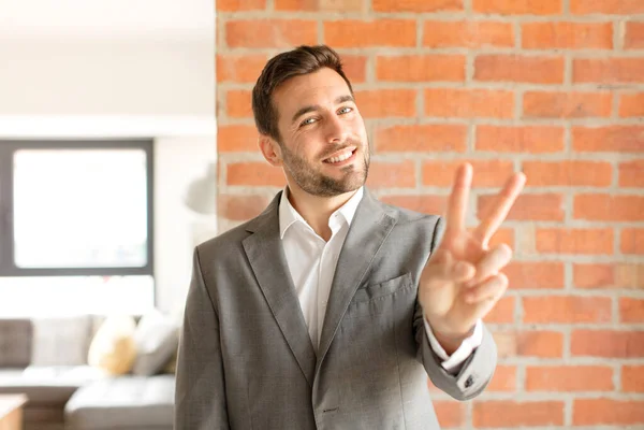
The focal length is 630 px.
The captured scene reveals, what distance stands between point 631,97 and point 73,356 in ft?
16.0

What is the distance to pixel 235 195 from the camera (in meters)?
1.61

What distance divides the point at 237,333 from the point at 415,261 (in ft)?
1.34

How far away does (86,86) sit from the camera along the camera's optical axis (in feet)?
16.5

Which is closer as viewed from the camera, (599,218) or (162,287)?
(599,218)

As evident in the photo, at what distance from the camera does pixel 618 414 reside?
164 cm

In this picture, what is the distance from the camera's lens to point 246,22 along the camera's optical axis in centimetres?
159

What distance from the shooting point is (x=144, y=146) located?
238 inches

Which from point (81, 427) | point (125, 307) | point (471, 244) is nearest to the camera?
point (471, 244)

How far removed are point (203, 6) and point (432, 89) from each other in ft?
9.54

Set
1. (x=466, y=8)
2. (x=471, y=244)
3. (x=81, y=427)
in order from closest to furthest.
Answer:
(x=471, y=244), (x=466, y=8), (x=81, y=427)

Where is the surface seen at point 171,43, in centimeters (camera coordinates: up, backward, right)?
(137, -504, -121)

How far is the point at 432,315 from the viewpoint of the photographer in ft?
3.49

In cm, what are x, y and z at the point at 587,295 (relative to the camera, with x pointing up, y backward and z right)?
(-21, -163, 69)

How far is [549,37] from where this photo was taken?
5.30 feet

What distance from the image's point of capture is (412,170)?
1612mm

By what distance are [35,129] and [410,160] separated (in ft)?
16.3

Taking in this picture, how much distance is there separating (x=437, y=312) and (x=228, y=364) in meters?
0.51

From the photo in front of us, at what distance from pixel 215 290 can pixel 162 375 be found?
12.4 feet

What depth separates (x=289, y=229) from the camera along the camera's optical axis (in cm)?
143

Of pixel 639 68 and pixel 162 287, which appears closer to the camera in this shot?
pixel 639 68

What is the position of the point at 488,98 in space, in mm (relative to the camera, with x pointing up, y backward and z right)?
(300, -1615, 429)

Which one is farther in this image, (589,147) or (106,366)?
(106,366)
